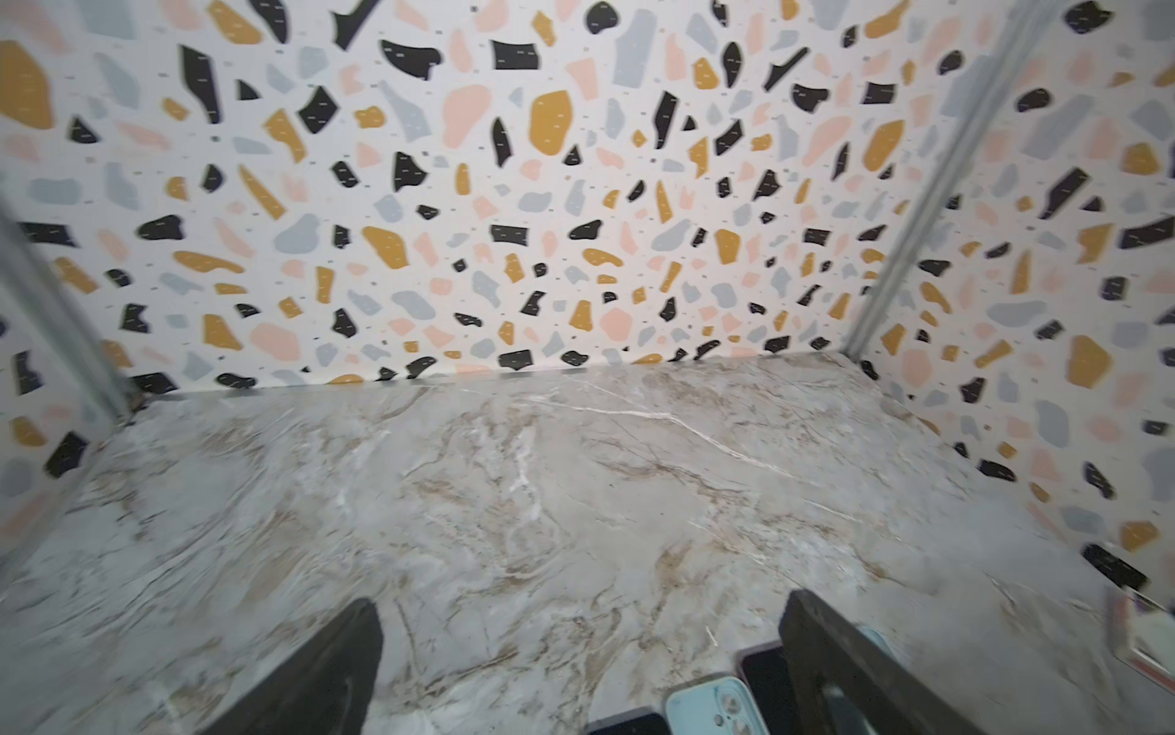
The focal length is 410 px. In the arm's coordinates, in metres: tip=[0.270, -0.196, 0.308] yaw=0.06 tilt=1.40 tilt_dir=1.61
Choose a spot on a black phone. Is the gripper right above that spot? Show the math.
Black phone: pixel (765, 675)
Where the gripper would land: below the image
Error right in the image: about 0.205 m
Error up in the image: about 0.104 m
Image right, in the arm's axes = (cos(yaw), sin(yaw)) = (cos(0.06), sin(0.06)) = (0.998, 0.060)
Image up, in the arm's axes = (-sin(yaw), cos(yaw)) = (-0.060, 0.998)
Move = error right * image right + error up * image up = 0.205 * (0.998, 0.060) + 0.104 * (-0.060, 0.998) = (0.198, 0.116) m
New position = tip + move = (0.270, -0.196) + (0.198, 0.116) = (0.468, -0.080) m
Length of the move = sqrt(0.198^2 + 0.116^2) = 0.229 m
Lined up (within 0.02 m)? 0.229 >= 0.02, so no
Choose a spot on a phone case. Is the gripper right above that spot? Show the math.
Phone case: pixel (712, 708)
Where the gripper would land: below the image
Error right in the image: about 0.149 m
Error up in the image: about 0.080 m
Image right, in the arm's axes = (cos(yaw), sin(yaw)) = (cos(0.06), sin(0.06)) = (0.998, 0.060)
Image up, in the arm's axes = (-sin(yaw), cos(yaw)) = (-0.060, 0.998)
Move = error right * image right + error up * image up = 0.149 * (0.998, 0.060) + 0.080 * (-0.060, 0.998) = (0.144, 0.089) m
New position = tip + move = (0.270, -0.196) + (0.144, 0.089) = (0.414, -0.107) m
Length of the move = sqrt(0.144^2 + 0.089^2) = 0.169 m
Lined up (within 0.02 m)? 0.169 >= 0.02, so no
